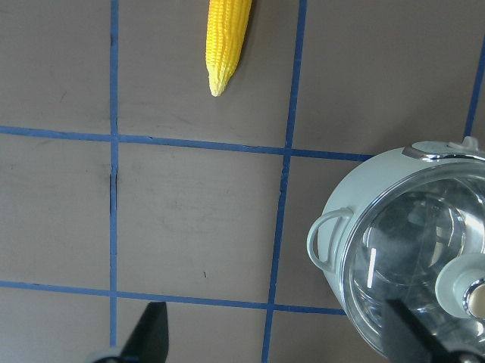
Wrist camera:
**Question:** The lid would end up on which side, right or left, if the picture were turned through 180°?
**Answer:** left

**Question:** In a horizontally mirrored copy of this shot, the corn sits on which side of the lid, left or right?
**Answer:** right

